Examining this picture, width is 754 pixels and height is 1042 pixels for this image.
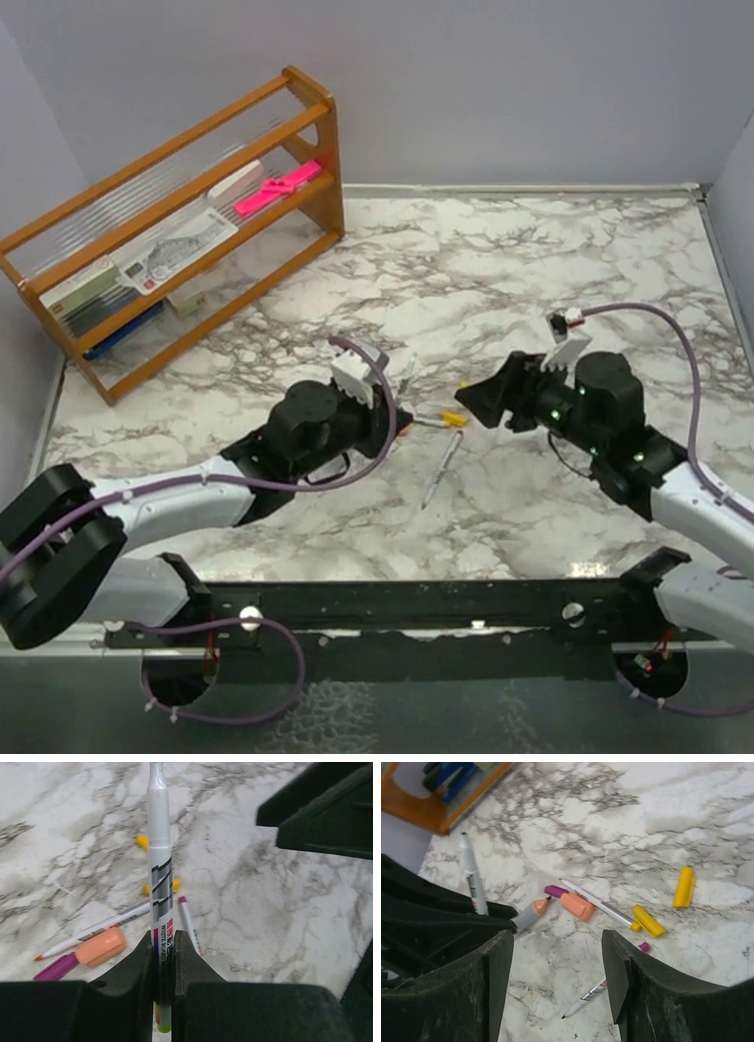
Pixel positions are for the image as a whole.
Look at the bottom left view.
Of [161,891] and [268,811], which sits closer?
[161,891]

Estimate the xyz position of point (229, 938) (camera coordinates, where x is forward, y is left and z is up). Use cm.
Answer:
(29.0, -4.9, -4.2)

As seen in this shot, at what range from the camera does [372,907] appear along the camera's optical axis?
403 mm

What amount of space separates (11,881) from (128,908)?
0.360ft

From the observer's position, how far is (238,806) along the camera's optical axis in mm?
380

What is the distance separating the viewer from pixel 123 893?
0.264m

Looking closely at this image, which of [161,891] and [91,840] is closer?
[161,891]

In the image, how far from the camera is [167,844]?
98 mm

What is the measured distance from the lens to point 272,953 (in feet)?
0.997

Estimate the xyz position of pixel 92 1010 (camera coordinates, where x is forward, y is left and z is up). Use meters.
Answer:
(0.033, 0.013, -0.015)

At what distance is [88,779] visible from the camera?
0.301 meters

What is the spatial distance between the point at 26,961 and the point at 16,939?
22 millimetres

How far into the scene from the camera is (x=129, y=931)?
251 millimetres

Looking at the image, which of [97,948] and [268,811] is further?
[97,948]

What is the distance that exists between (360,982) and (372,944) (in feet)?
0.227

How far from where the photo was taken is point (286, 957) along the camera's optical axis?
309 millimetres

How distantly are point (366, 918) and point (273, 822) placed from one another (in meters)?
0.307
